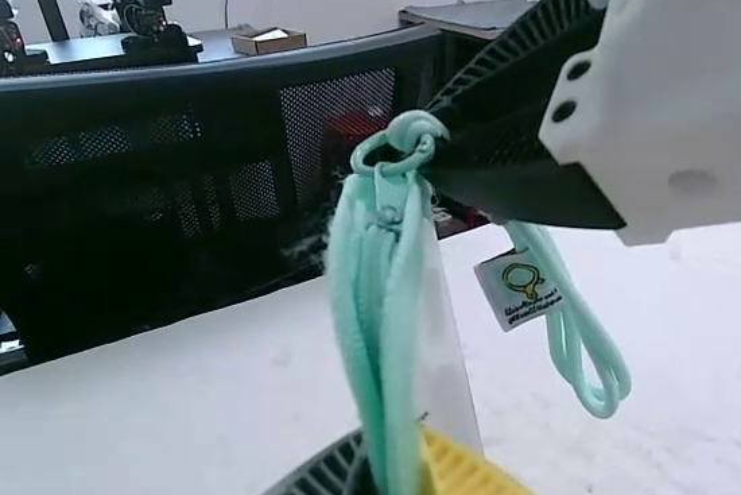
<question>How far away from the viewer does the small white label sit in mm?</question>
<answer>206</answer>
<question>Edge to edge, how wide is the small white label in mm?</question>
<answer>20</answer>
